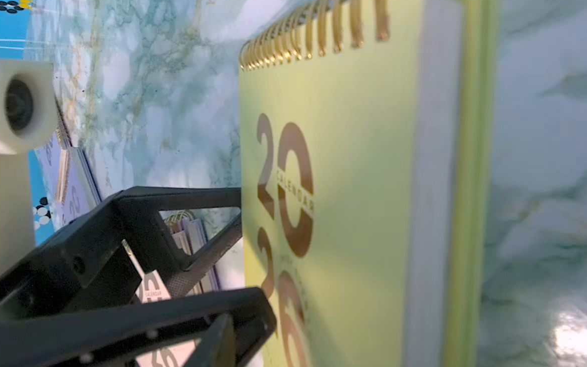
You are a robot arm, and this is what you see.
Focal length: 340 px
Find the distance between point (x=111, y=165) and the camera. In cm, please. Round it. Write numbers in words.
Thirty-five centimetres.
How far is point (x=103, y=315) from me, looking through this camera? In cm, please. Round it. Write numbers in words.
Ten centimetres.
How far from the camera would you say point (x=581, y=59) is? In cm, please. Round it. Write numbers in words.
Eight centimetres.
